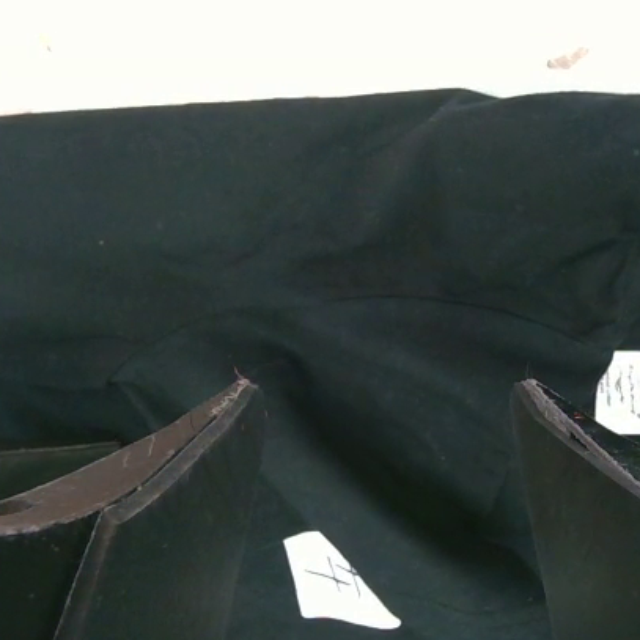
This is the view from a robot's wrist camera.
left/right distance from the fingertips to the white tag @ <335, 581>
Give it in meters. Left by 0.025 m
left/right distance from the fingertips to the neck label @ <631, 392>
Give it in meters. Right by 0.088 m
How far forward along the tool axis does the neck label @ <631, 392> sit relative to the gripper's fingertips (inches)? ~1.6 in
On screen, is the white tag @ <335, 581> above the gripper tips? No
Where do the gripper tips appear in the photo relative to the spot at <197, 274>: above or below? Below
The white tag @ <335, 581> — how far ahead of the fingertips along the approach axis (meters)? ~0.008 m
